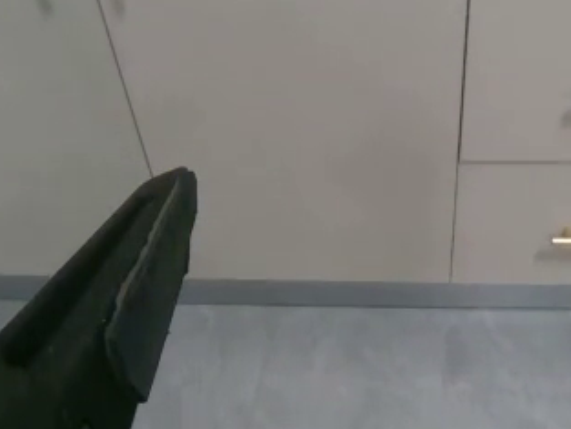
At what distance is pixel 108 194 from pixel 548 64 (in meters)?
0.562

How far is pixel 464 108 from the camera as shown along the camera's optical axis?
0.628 m

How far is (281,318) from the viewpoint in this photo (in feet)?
3.017

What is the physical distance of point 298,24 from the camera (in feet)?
2.007

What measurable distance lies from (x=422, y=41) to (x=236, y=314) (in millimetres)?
528

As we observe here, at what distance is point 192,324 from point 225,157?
0.327 metres

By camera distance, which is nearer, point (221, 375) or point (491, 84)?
point (491, 84)

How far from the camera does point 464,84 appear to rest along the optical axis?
0.612 metres

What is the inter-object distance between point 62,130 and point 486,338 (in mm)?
618

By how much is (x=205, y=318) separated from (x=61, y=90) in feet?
1.319

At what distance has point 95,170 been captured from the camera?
79.2 centimetres

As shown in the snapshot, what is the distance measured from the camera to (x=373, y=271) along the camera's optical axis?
805 millimetres

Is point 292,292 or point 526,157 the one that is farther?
point 292,292

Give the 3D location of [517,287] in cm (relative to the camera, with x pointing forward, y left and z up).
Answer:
(81.9, -33.3, -10.5)

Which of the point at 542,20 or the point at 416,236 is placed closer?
the point at 542,20

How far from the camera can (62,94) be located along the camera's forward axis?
728 mm

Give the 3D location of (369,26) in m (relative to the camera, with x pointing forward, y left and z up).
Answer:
(0.596, -0.086, 0.191)

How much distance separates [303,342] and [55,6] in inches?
20.88

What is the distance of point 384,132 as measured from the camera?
668 mm

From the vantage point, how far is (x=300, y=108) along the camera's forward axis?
672 millimetres

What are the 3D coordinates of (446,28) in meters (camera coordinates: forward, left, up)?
(0.580, -0.162, 0.188)
